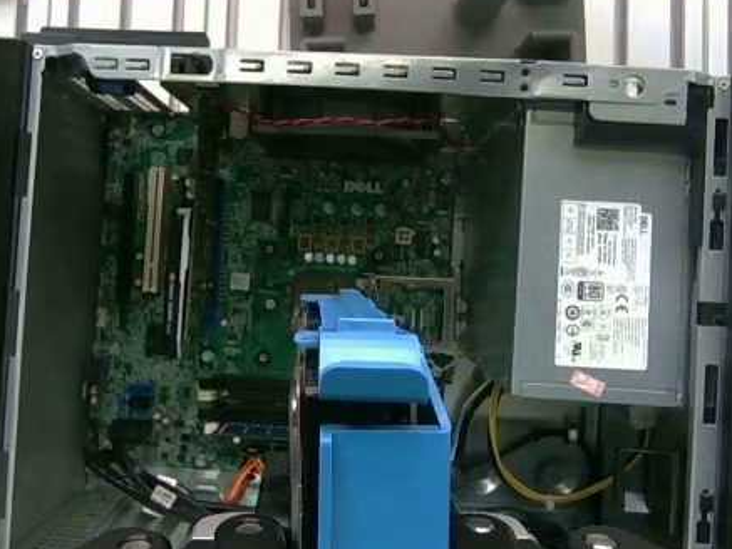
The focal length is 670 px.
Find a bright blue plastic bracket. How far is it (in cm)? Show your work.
Pixel: (386, 474)
Edges: (321, 449), (449, 438)
Apparent size = sqrt((449 - 321)^2 + (449 - 438)^2) = 128 px
Actual size ≈ 2.1 cm
Distance = focal length * actual size / apparent size = 670 * 2.1 / 128 = 11.0 cm
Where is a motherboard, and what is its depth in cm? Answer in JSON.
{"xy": [221, 236], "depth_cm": 46.1}
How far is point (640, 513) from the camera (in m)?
0.306
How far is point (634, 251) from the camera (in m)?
0.309
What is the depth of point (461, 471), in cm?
45.2
